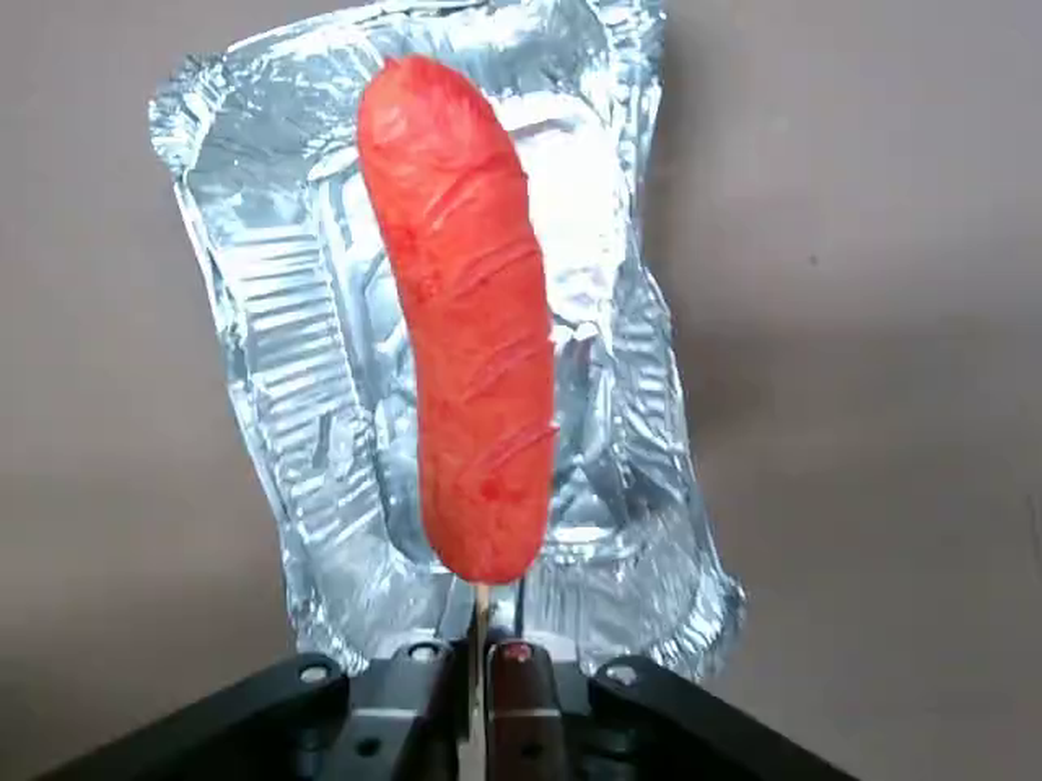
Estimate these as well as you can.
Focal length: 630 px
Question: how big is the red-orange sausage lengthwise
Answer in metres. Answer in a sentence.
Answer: Physically, the red-orange sausage is about 0.093 m in length.

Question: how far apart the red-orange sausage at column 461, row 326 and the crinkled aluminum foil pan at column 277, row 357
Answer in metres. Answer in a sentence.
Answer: Going straight from the red-orange sausage to the crinkled aluminum foil pan covers 0.140 m.

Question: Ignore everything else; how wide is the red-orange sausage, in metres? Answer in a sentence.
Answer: The breadth of the red-orange sausage is about 0.024 m.

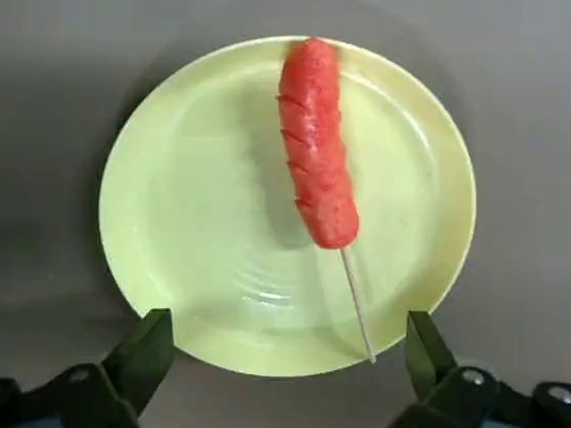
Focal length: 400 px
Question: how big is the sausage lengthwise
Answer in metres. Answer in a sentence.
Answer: Physically, the sausage is about 0.093 m in length.

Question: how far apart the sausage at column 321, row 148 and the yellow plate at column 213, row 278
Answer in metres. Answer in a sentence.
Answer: Going straight from the sausage to the yellow plate covers 0.099 m.

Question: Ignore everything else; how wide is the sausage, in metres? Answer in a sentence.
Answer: The breadth of the sausage is about 0.025 m.

